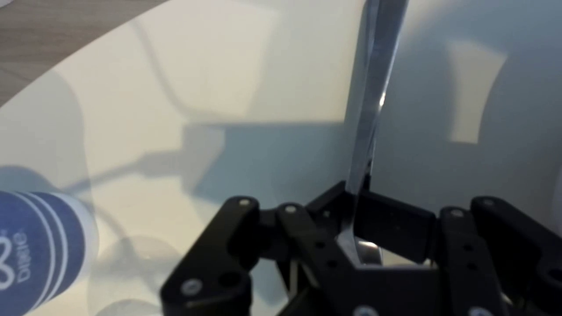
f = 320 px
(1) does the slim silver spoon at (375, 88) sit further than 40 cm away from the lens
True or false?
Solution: False.
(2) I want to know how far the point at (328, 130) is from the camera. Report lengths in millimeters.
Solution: About 177 mm.
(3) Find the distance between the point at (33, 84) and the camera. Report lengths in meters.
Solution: About 0.214 m.
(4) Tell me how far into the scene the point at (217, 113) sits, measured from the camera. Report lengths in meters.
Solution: About 0.190 m.
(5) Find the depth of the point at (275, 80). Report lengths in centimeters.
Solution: About 18.4 cm.
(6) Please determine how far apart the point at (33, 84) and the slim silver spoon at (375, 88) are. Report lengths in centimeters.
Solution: About 21.9 cm.
